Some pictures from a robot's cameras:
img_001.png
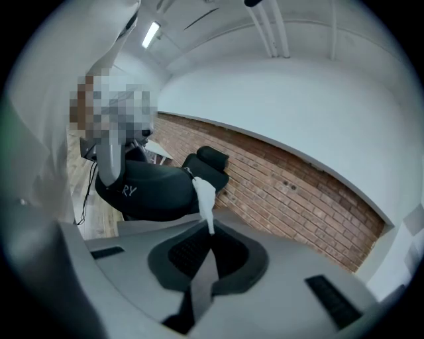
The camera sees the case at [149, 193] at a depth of 8.7 centimeters.
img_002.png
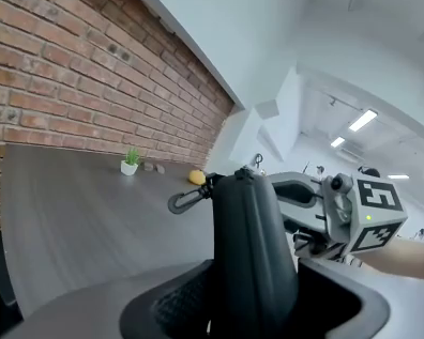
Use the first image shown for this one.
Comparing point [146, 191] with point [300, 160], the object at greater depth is point [300, 160].
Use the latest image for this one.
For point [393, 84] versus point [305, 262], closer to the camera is point [305, 262].
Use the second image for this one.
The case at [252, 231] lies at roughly 9.5 centimeters from the camera.
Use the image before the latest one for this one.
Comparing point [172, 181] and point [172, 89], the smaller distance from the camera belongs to point [172, 181].
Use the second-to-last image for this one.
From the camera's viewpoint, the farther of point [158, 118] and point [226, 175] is point [158, 118].
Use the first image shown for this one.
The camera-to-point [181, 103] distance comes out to 155.6 centimeters.
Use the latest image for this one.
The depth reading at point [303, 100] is 376.5 centimeters.
